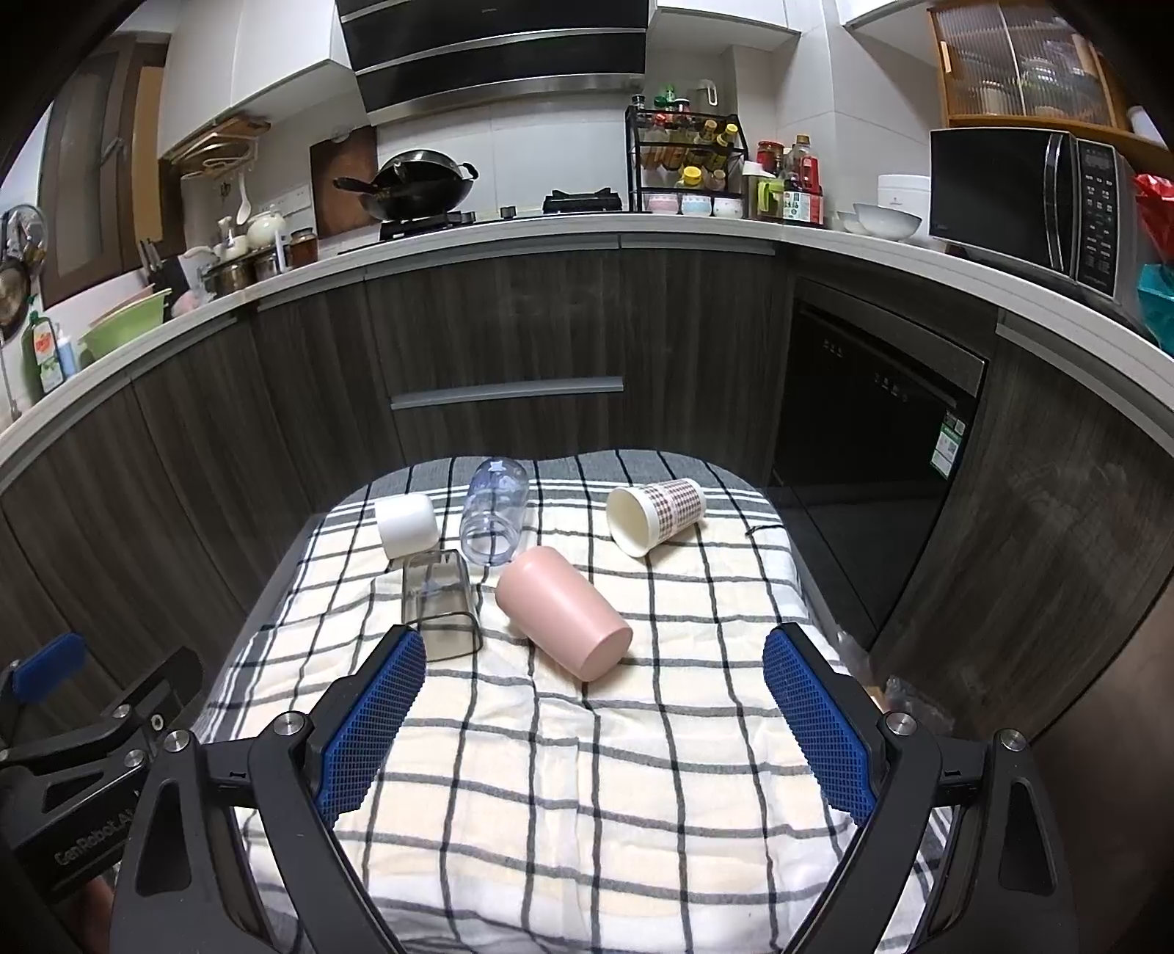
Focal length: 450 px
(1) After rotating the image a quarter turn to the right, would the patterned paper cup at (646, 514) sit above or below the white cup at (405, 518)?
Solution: Below
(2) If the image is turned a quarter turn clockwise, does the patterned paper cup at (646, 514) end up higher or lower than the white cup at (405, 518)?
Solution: Lower
